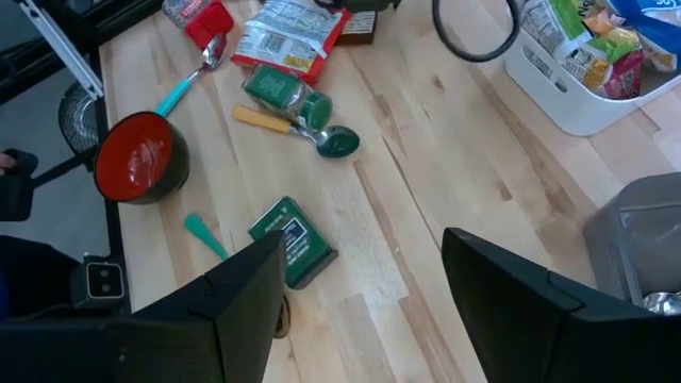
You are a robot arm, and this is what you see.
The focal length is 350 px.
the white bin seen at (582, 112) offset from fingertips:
right: 201mm, then up: 13mm, then forward: 206mm
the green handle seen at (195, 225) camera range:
425mm
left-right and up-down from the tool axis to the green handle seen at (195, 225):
left: 187mm, then down: 135mm
